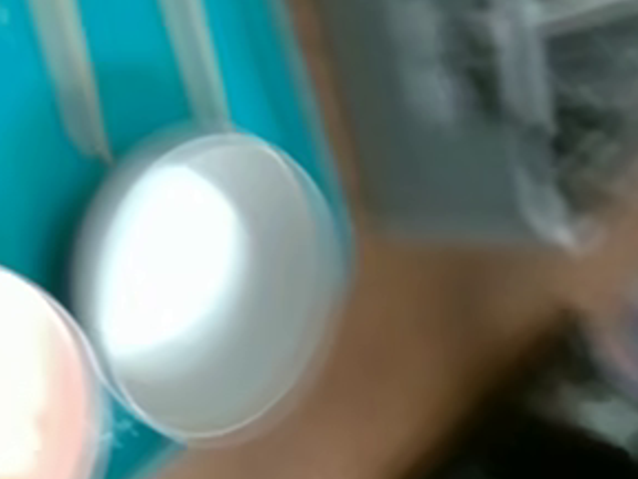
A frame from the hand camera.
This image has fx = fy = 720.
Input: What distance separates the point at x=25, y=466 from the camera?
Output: Measured from the camera, the point at x=25, y=466 is 0.248 m away.
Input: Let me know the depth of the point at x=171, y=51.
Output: The distance between the lens and the point at x=171, y=51 is 0.305 m.
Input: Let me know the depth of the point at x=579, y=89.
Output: The depth of the point at x=579, y=89 is 0.485 m.
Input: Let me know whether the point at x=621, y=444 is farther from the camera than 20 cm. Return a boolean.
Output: true
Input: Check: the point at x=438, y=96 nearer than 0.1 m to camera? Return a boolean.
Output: false
